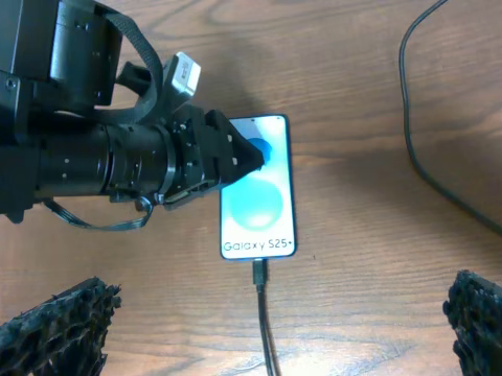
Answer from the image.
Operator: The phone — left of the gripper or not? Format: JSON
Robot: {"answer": true}
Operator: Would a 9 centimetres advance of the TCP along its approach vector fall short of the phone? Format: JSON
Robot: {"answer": true}
